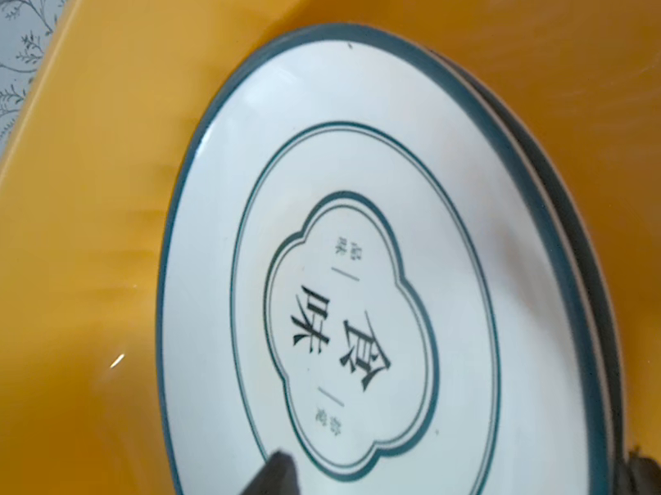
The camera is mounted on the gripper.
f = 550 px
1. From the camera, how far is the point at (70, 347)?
27.0 cm
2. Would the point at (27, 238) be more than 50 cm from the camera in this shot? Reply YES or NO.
NO
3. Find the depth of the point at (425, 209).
13.1 cm
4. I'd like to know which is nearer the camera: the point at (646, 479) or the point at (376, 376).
The point at (646, 479)
